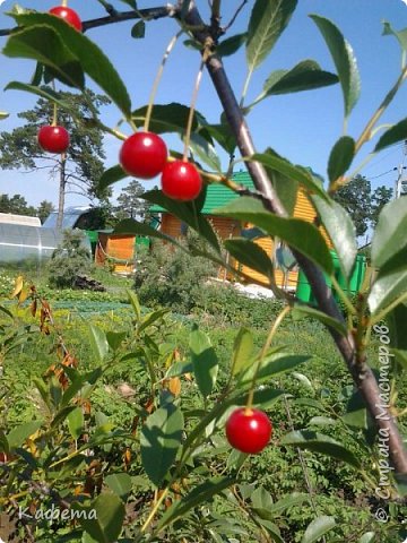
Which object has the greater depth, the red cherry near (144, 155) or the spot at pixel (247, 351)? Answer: spot at pixel (247, 351)
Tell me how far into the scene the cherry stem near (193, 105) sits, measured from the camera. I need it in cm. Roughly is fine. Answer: 30
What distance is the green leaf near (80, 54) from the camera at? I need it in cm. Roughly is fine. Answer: 30
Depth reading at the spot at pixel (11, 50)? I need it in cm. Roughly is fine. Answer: 30
